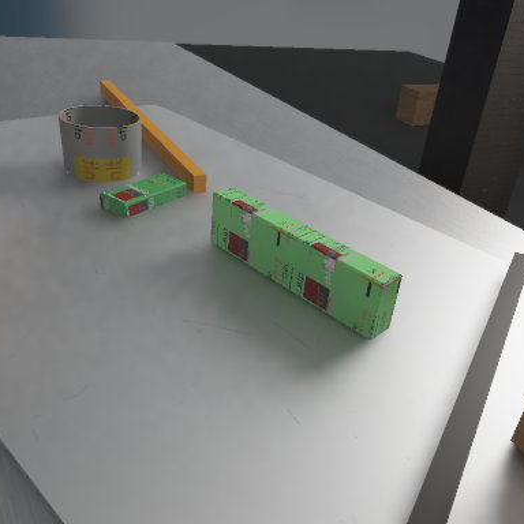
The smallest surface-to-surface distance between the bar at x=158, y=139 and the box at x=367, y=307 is 6.2 cm.
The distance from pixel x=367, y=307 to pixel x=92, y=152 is 21.4 cm.
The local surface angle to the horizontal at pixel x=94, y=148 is 89°.
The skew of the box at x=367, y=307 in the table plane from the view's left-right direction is 46°.
